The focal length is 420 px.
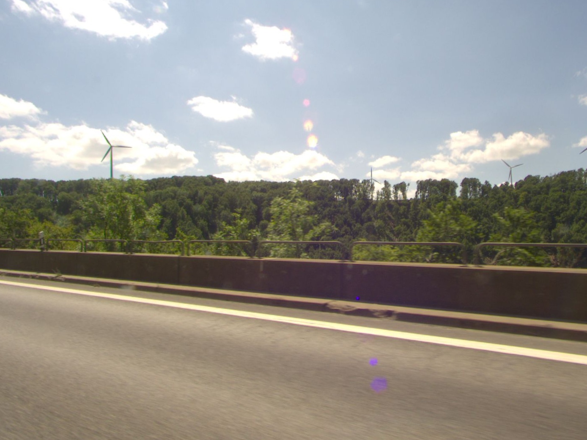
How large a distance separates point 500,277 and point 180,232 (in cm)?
2070

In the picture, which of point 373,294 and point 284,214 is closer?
point 373,294

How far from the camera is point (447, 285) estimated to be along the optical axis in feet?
22.6

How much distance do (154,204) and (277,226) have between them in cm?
1051

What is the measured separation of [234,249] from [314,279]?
1383 cm

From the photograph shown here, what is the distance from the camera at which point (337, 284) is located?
27.2 ft

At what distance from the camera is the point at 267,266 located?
31.0 ft

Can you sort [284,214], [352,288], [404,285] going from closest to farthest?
[404,285] < [352,288] < [284,214]

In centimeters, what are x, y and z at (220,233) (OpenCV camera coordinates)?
(-390, 70, 2314)

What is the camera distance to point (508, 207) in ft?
44.4

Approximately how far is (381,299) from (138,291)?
641 centimetres

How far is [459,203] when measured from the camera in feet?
44.9

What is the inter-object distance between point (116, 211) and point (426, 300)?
2098cm

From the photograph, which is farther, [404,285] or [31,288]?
[31,288]

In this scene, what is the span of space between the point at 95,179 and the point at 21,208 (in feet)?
51.8

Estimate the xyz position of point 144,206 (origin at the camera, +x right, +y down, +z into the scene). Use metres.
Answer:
(-8.15, -0.74, 24.03)

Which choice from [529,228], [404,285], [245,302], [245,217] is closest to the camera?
[404,285]

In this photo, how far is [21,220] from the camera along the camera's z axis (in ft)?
127

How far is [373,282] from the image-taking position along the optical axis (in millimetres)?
7794

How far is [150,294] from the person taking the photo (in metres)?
10.3

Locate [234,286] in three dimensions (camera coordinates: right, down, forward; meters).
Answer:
(-1.37, 1.53, 10.02)

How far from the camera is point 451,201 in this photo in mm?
13856

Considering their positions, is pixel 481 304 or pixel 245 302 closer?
pixel 481 304
